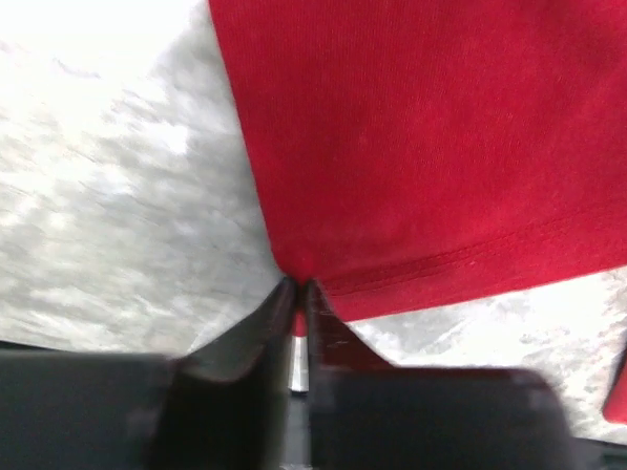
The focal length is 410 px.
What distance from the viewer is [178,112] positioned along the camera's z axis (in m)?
0.102

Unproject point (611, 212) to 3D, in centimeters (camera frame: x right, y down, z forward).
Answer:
(11.0, -0.8, 15.0)

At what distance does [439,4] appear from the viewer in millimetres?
95

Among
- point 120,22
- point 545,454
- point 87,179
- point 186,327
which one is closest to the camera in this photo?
point 545,454

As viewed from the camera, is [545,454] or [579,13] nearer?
[545,454]

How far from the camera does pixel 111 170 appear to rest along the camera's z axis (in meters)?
0.110

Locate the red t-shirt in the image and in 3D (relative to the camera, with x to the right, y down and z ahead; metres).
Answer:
(433, 141), at (0.035, -0.027, 0.119)

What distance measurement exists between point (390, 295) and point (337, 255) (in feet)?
0.109

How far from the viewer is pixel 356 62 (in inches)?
3.98

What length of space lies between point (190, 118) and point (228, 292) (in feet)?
0.220

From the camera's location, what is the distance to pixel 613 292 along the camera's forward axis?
0.623 ft

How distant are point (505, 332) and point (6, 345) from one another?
0.211 metres

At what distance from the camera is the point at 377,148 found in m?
0.118

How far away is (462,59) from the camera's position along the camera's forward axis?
0.343 feet

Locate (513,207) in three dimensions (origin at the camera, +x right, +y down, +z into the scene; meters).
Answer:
(0.069, -0.010, 0.141)

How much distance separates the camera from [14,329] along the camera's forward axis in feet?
0.472

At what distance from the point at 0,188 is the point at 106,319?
59 millimetres

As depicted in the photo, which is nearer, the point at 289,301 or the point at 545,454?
the point at 545,454
